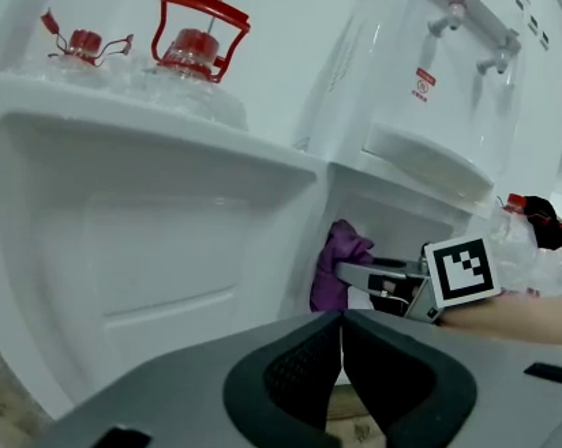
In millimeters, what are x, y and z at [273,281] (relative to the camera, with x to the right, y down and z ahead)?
(-11, 72, 262)

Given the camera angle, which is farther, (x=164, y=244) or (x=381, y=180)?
(x=381, y=180)

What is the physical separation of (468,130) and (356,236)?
24.7 cm

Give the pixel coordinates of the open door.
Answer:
(130, 230)

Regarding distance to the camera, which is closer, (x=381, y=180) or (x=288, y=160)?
(x=288, y=160)

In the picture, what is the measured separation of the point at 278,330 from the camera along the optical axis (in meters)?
0.086

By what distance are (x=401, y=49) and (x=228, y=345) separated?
1.112 feet

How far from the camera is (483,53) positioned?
0.166 meters

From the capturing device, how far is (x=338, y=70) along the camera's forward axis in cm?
32.6

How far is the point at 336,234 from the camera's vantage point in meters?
0.279

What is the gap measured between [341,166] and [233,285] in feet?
0.614

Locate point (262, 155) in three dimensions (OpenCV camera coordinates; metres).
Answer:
(-0.016, -0.053, 0.159)

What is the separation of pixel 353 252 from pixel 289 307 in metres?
0.119

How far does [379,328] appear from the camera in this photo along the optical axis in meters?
0.076

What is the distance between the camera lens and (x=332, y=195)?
0.246m

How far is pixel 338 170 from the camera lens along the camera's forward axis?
0.757 ft

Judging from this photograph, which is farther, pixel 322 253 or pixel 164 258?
pixel 322 253

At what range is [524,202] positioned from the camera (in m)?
0.339
